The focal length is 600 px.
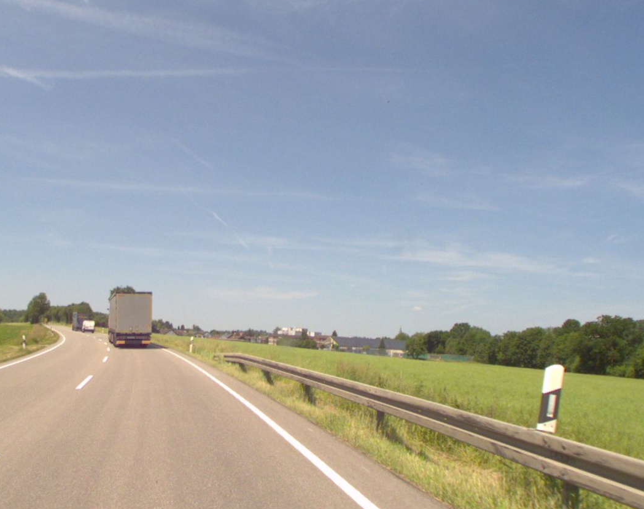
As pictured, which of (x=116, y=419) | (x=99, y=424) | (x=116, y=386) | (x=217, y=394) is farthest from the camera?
(x=116, y=386)

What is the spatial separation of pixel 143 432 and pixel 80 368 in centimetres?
1436

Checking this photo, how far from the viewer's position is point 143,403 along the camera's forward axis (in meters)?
11.4

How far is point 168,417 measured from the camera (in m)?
9.56

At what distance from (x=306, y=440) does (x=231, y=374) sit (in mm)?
11599

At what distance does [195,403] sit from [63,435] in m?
3.96

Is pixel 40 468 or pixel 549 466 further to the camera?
pixel 40 468

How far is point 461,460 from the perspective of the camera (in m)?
9.37

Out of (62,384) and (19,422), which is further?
(62,384)

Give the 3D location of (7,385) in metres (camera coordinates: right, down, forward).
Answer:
(-8.39, 3.40, 14.26)

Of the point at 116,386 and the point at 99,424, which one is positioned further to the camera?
the point at 116,386

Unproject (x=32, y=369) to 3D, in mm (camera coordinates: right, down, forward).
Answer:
(-10806, 4151, 20236)

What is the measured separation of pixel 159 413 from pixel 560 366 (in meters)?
6.79

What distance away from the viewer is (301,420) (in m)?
9.66

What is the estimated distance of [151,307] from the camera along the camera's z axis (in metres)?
39.2

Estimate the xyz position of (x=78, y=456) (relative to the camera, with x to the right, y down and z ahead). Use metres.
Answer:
(-2.87, 2.37, 6.47)

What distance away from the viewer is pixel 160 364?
2372cm

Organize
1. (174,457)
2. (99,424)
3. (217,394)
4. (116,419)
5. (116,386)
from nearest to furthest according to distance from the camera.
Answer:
1. (174,457)
2. (99,424)
3. (116,419)
4. (217,394)
5. (116,386)

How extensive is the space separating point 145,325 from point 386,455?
34369 millimetres

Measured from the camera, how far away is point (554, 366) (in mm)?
5518

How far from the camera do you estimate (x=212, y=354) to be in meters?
26.0

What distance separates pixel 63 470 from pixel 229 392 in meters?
7.94

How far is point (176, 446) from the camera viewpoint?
7.26 meters
